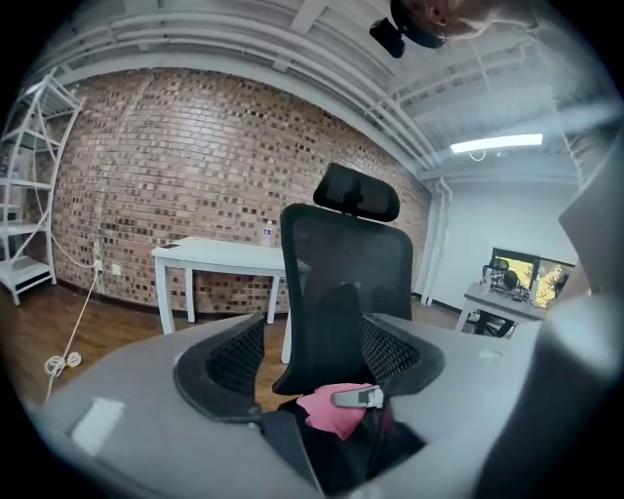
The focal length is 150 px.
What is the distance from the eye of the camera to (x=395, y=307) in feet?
1.42

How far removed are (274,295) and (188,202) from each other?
1.09m

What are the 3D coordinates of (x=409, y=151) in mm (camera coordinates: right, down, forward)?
(1511, -1467, 1840)

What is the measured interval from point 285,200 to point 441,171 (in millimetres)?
2698

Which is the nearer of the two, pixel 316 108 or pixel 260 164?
pixel 260 164

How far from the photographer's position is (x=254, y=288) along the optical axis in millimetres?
1278

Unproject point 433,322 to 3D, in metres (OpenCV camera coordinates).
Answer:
(1.781, 1.147, 1.664)

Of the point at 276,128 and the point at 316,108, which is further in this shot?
the point at 316,108

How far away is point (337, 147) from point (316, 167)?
401mm

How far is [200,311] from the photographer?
3.483ft

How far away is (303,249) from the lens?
15.32 inches

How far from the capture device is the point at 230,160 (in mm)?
1031

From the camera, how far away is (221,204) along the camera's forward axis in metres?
1.06

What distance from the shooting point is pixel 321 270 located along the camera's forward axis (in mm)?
391

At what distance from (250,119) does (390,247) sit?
4.944 ft

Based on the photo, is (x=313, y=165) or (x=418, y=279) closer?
(x=313, y=165)

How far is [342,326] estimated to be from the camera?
365 mm
